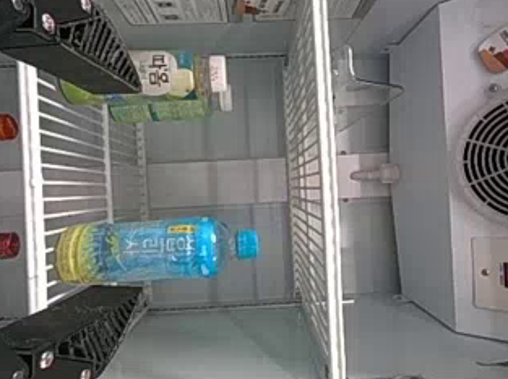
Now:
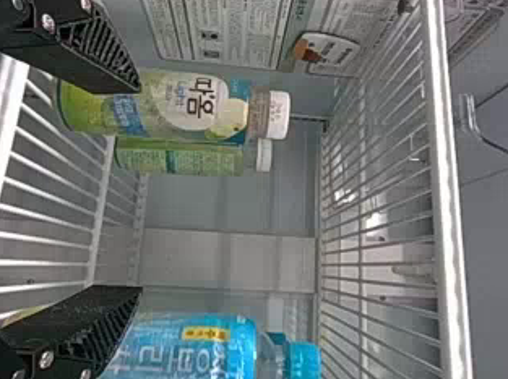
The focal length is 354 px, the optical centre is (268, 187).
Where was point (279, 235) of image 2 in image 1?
[255, 158]
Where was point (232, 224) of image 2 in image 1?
[217, 153]
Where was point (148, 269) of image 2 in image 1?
[154, 195]
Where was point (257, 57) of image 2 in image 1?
[209, 15]
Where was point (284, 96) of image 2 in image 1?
[220, 59]
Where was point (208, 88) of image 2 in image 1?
[162, 63]
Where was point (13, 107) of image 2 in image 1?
[33, 100]
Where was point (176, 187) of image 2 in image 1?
[167, 128]
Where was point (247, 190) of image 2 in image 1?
[226, 123]
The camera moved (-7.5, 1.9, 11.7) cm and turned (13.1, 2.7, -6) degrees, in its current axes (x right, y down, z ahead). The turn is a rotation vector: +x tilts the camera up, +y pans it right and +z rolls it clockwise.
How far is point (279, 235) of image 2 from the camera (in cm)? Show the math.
Same point in image 1: (255, 158)
Lens distortion: small
Without the rotation = (255, 158) rotated by (-13.1, -2.7, 6) degrees = (237, 237)
Shift in x = 237 - 279 = -42 px
Pixels from centre = 237 - 268 = -31 px
Depth = (focal length * move right - pixels from centre * move ahead) / shift = (354 * (-7.5) - (-31) * 11.7) / (-42) = (-2655 - (-362.7)) / (-42) = -2292.3 / (-42) = 54.6 cm
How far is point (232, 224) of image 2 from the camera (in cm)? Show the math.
Same point in image 1: (217, 153)
Lens distortion: small
Without the rotation = (217, 153) rotated by (-13.1, -2.7, 6) degrees = (199, 228)
Shift in x = 199 - 232 = -33 px
Pixels from centre = 199 - 268 = -69 px
Depth = (focal length * move right - pixels from centre * move ahead) / shift = (354 * (-7.5) - (-69) * 11.7) / (-33) = (-2655 - (-807.3)) / (-33) = -1847.7 / (-33) = 56.0 cm
